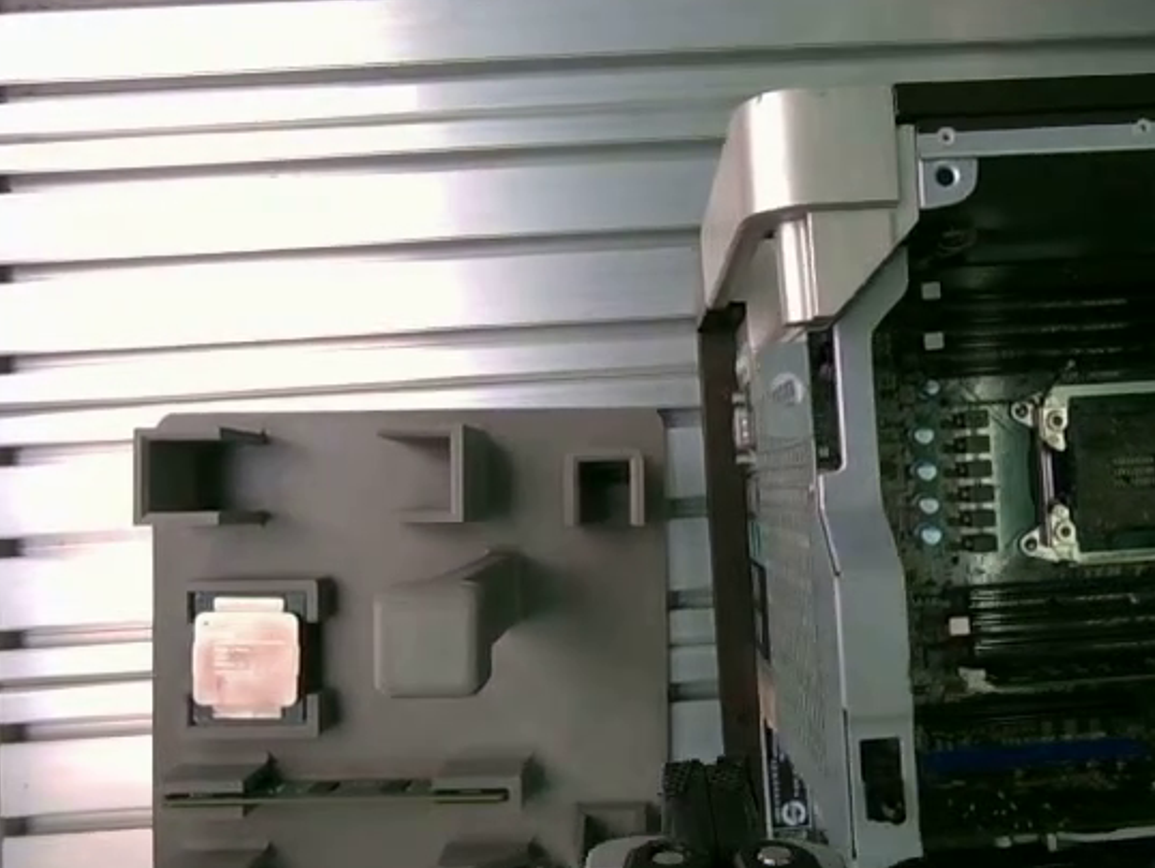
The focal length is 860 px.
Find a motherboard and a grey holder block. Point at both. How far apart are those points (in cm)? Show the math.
Motherboard: at (1113, 430), depth ≈ 35.5 cm
Grey holder block: at (439, 626), depth ≈ 22.4 cm
Difference across the image ≈ 25.6 cm
Depth difference = 35.5 - 22.4 = 13.1 cm
Distance = sqrt(difference across the image^2 + depth difference^2) = sqrt(25.6^2 + 13.1^2) = 28.8 cm
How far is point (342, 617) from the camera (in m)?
0.36
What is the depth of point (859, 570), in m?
0.20
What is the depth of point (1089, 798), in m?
0.31
